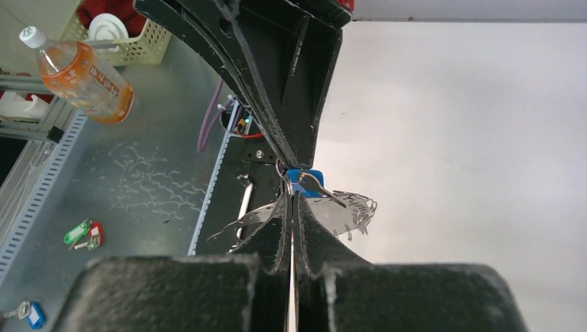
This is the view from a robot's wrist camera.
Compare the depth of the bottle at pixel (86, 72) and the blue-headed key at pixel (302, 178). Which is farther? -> The bottle
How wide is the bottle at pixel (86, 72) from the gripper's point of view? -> 10.7 centimeters
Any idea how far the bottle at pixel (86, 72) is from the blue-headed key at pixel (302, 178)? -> 54.0 centimeters
